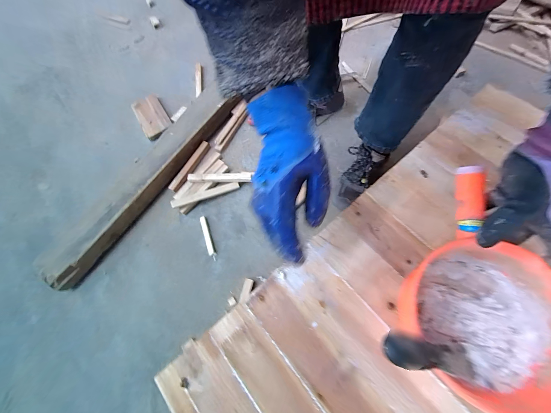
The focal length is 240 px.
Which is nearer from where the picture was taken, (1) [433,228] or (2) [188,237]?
(1) [433,228]

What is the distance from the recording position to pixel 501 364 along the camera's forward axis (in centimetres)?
31.0

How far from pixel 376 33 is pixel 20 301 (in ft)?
4.55

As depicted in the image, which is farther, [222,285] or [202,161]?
[202,161]

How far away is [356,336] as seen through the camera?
14.70 inches

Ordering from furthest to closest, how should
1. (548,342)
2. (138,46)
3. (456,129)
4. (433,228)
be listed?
1. (138,46)
2. (456,129)
3. (433,228)
4. (548,342)

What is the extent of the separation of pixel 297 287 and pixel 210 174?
0.41 meters

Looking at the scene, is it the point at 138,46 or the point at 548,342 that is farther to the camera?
the point at 138,46

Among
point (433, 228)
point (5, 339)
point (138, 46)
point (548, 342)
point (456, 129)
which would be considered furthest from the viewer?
point (138, 46)

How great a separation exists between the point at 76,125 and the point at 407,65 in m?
0.96

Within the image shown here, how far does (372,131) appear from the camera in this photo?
1.706ft

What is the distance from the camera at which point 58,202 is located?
709mm

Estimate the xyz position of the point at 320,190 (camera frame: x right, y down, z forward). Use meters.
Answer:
(0.048, -0.016, 0.248)

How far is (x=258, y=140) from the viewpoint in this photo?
732 mm

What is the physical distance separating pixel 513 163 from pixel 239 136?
2.081ft

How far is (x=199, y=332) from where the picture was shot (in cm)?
53.0

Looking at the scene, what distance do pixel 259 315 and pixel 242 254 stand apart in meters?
0.22

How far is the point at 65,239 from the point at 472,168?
2.782 feet

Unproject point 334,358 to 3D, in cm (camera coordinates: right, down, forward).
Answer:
(9.1, 23.5, 36.6)

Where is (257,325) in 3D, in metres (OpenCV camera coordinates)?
(-0.030, 0.198, 0.394)

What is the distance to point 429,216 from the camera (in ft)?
1.42

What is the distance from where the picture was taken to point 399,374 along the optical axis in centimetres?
35.2

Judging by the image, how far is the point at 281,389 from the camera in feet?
1.18
